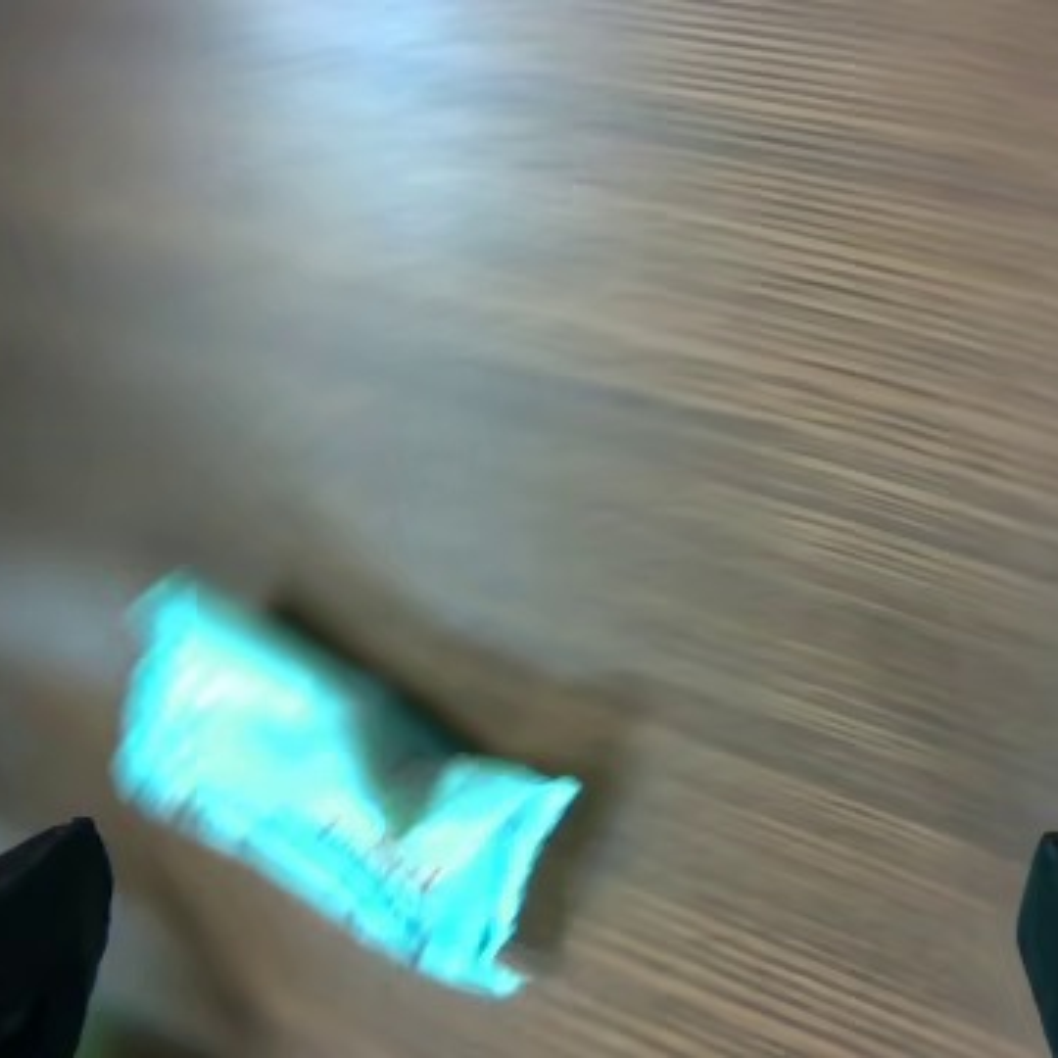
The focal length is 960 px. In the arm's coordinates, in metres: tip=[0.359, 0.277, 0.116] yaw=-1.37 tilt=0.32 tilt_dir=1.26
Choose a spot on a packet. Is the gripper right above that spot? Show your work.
Packet: pixel (283, 759)
Where the gripper would land: (725, 529)
Gap right in the picture ≈ -0.105 m
Gap up in the picture ≈ -0.063 m
Picture right, in the arm's axes = (cos(yaw), sin(yaw)) = (cos(-1.37), sin(-1.37)) = (0.199, -0.980)
Picture up, in the arm's axes = (-sin(yaw), cos(yaw)) = (0.980, 0.199)
Move = gap right × picture right + gap up × picture up = -0.105 × (0.199, -0.980) + (-0.063) × (0.980, 0.199) = (-0.083, 0.090) m
New position = tip + move = (0.359, 0.277) + (-0.083, 0.090) = (0.276, 0.367) m
Distance to move = √((-0.083)² + 0.090²) = 0.122 m
Lined up (within 0.02 m)? 0.122 ≥ 0.02, so no
